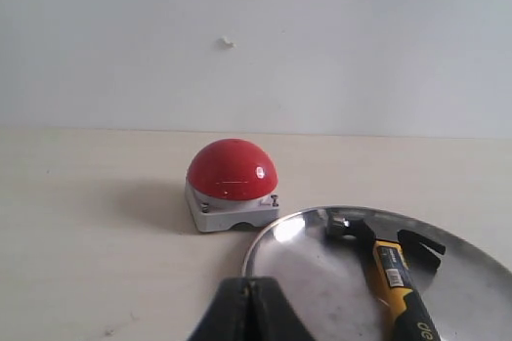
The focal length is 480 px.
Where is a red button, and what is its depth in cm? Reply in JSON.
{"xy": [231, 169], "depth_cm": 46.1}
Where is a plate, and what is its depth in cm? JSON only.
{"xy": [497, 332], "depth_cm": 39.4}
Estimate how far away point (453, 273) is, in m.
0.457
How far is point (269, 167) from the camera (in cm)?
48.1
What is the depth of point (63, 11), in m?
0.536
